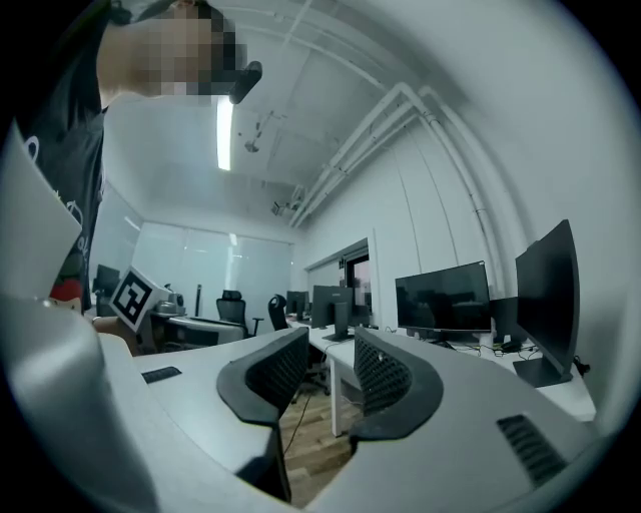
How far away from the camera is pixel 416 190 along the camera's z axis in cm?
124.0

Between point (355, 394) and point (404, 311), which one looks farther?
point (355, 394)

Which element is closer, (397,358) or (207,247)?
(397,358)

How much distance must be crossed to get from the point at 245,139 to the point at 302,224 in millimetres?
2280

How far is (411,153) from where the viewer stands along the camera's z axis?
1.294 m

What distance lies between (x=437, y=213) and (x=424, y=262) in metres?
0.408

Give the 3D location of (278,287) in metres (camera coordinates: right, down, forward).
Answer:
(-1.081, 0.712, 3.256)

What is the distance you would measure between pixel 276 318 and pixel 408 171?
6.866 feet

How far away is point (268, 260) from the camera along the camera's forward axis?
3274mm

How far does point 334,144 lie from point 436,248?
7.931 feet

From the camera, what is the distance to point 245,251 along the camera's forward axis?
3.064 meters

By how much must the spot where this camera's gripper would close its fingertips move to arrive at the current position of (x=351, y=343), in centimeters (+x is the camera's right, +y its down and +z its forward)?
(18.3, 60.0, 91.8)

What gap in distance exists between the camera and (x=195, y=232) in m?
2.614

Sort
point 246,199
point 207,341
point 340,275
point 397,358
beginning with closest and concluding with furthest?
point 397,358 → point 207,341 → point 340,275 → point 246,199

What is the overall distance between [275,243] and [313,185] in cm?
171.1

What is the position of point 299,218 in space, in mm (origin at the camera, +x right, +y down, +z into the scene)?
(-623, -830, 3367)

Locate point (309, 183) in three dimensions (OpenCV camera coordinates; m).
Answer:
(-0.396, -1.635, 3.261)

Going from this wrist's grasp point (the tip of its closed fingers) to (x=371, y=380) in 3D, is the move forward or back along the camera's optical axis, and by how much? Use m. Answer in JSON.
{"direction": "back", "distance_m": 0.030}

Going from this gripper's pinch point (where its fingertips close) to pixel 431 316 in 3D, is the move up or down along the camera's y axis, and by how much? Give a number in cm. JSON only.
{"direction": "down", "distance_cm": 32.1}

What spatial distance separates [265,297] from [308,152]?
3050mm

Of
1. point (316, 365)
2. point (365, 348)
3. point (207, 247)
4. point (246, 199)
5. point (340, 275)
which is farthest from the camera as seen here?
point (246, 199)

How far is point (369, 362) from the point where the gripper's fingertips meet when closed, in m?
0.044

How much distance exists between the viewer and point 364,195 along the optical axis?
1.927m

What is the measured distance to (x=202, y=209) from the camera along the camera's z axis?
8.990 ft

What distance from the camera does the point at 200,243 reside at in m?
2.633

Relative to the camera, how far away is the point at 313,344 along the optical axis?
1.089 metres

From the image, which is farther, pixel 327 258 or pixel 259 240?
pixel 259 240
